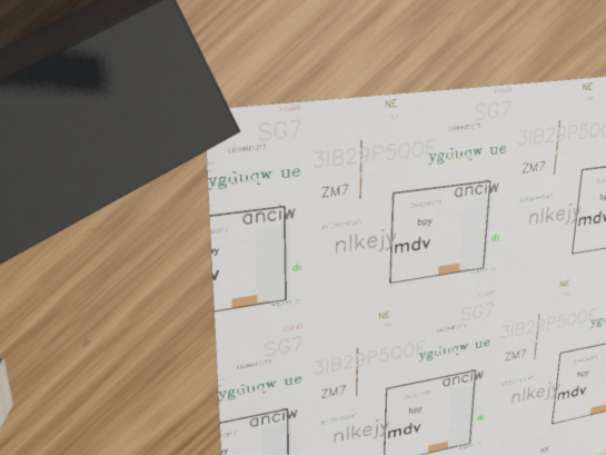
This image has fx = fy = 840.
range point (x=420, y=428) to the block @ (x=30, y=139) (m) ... 0.184
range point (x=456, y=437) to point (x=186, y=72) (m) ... 0.187
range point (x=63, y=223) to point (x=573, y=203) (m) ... 0.181
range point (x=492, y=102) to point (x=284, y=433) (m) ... 0.129
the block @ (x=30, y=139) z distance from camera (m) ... 0.183
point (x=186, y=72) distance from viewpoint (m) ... 0.189
